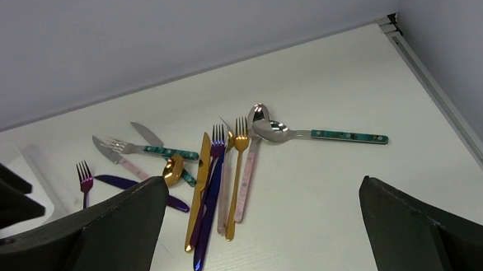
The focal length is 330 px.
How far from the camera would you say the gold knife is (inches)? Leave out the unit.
22.0
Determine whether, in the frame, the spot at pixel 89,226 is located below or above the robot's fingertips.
below
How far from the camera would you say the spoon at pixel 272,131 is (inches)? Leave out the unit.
20.7
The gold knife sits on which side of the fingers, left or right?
left
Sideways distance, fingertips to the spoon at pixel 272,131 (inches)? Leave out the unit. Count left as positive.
-0.7
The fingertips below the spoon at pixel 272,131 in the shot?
yes
